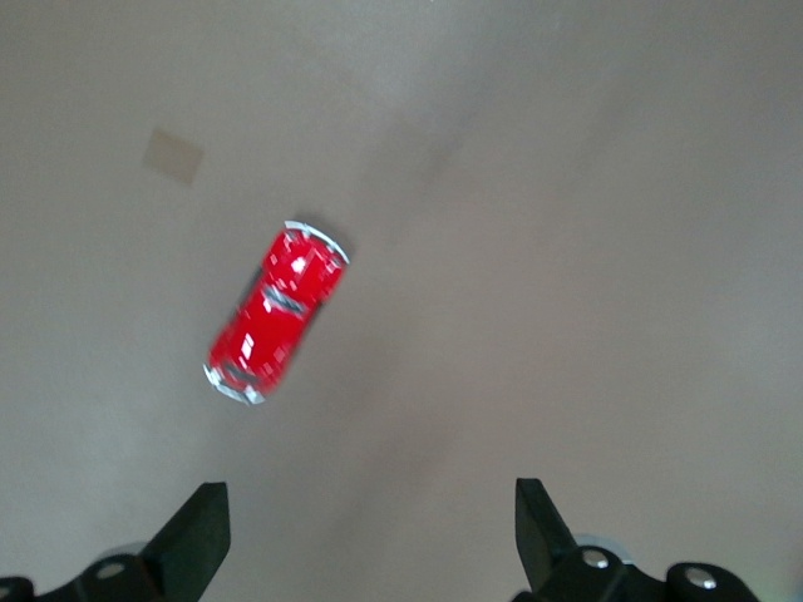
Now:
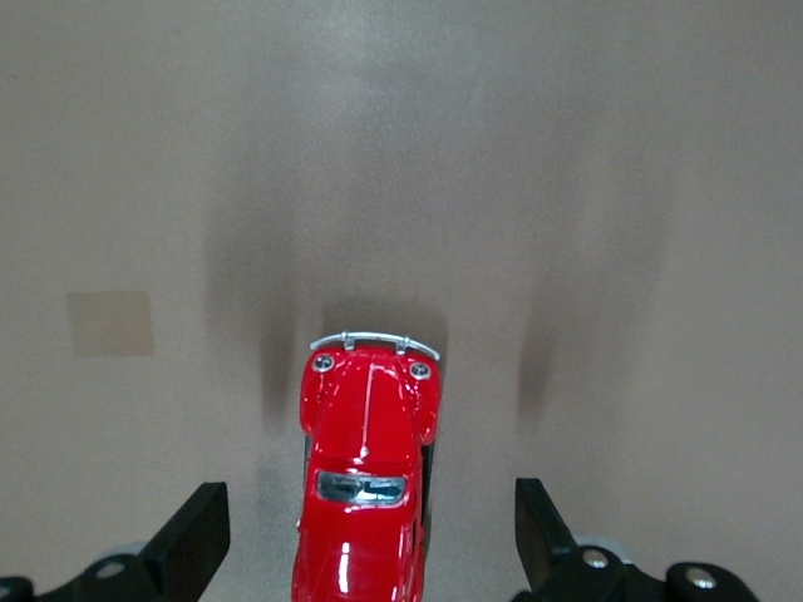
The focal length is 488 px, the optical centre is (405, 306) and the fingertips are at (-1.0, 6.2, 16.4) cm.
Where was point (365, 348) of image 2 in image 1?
[313, 239]
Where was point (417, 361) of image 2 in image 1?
[337, 258]
